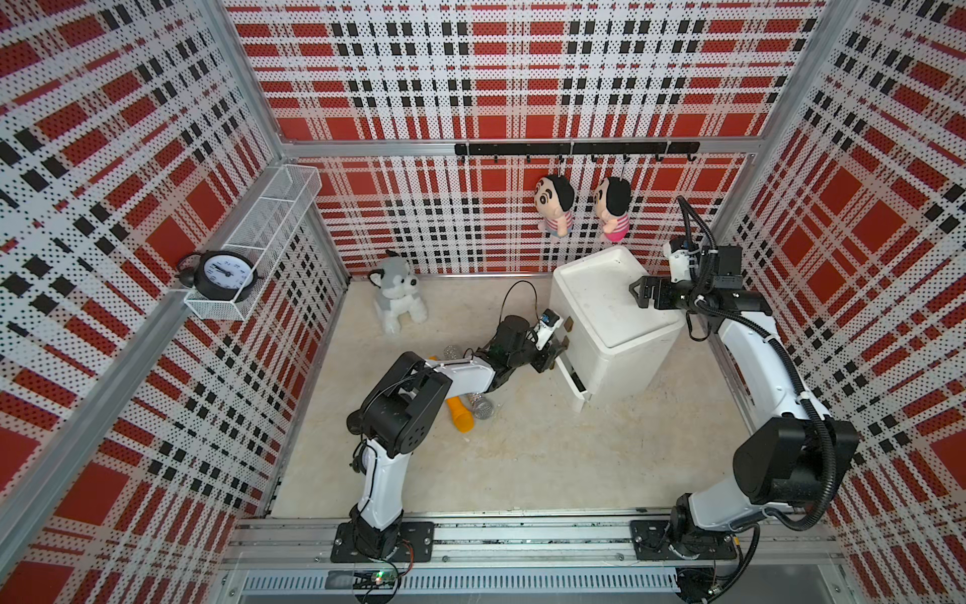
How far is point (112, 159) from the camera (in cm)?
53.9
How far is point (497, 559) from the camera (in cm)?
74.0
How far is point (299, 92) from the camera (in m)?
0.83
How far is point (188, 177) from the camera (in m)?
0.67
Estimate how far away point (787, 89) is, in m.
0.82
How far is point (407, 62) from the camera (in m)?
0.79
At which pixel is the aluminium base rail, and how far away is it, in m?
(476, 554), 0.740 m
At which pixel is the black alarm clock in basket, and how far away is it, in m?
(224, 275), 0.649 m
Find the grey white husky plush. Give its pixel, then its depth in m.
(395, 300), 1.027 m
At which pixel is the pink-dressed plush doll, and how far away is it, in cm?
(612, 198), 93.7 cm
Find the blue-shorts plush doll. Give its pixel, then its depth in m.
(555, 195), 0.930 m
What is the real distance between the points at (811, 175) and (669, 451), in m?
0.69
